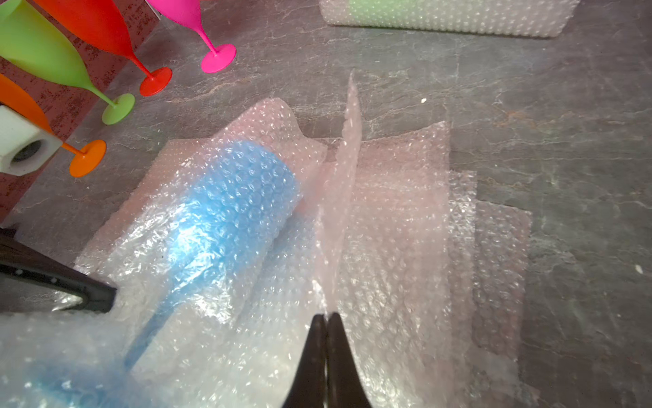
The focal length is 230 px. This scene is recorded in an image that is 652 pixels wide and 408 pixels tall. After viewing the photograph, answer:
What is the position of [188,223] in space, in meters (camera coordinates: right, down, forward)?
(-0.097, 0.016, 0.166)

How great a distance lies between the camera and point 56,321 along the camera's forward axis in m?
0.142

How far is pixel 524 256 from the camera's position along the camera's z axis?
0.197 m

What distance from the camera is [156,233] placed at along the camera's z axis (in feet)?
0.558

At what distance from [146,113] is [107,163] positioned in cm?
10.7

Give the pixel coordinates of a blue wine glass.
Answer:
(232, 208)

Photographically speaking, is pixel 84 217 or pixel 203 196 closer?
pixel 203 196

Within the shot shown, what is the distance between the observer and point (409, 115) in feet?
0.937

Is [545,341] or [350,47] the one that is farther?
[350,47]

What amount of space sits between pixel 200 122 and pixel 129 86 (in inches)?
10.13

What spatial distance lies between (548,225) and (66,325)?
37.1cm

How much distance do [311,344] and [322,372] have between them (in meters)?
0.011

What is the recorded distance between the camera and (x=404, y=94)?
300mm

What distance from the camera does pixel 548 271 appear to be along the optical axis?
0.189 metres

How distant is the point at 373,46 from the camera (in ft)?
1.156

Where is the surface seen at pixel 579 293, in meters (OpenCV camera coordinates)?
(0.203, 0.069, 0.180)

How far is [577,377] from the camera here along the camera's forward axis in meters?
0.162
